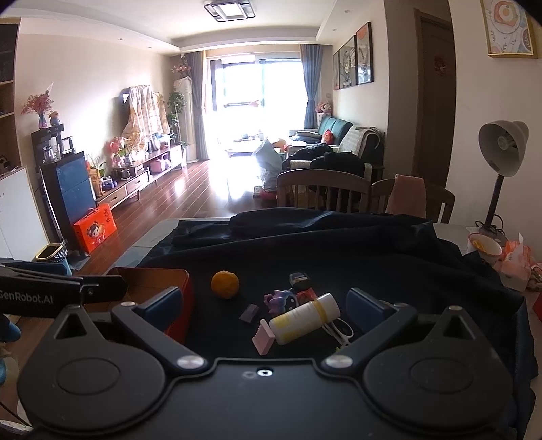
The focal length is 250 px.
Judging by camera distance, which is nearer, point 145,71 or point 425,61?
point 425,61

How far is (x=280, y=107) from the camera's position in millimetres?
4448

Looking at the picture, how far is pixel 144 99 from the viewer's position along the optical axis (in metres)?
3.179

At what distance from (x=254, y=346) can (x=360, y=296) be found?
313mm

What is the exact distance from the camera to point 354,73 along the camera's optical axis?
2.564 metres

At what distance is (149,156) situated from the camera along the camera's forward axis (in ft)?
11.187

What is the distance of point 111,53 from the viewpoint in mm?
2258

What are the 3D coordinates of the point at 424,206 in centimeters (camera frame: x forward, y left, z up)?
(104.1, -76.0, 12.1)

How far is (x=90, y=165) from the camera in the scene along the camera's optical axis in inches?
93.30

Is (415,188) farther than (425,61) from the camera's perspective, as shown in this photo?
No

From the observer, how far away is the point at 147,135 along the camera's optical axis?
3.426 m

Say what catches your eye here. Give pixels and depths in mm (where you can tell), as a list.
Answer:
- small purple block [250, 312]: 426 mm
- pink ridged block [263, 337]: 360 mm
- red tin box [187, 305]
- desk lamp [501, 152]
- small bowl [484, 245]

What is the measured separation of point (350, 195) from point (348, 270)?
0.718 meters

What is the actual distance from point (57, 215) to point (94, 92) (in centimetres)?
161.6

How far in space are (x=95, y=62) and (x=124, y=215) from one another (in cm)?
202.4

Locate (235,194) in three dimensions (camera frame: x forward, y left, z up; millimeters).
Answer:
(3224, 394, 485)

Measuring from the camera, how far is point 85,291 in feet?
0.431

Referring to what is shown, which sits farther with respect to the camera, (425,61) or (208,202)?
(208,202)
